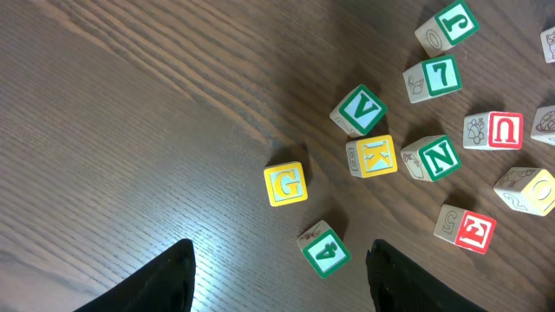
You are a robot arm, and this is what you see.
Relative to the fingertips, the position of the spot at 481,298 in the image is lower.
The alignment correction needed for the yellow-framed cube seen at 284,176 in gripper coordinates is 0.2 in right and 1.5 in down.
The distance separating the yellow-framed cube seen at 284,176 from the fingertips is 4.9 in.
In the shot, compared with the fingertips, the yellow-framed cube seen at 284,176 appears higher.
